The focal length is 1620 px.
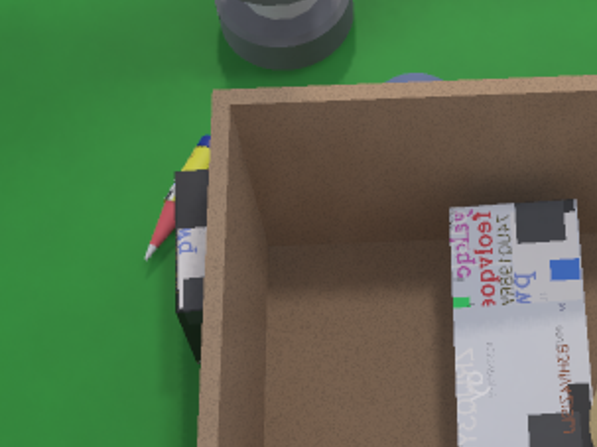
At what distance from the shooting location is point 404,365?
933 mm

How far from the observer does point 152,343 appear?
0.958 m

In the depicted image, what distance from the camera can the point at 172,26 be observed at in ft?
3.462

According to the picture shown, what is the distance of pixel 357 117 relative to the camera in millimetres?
836

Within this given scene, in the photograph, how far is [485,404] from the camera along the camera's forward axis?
83.7cm

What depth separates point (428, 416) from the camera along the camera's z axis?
91.8 centimetres

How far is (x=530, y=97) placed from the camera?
0.816 meters
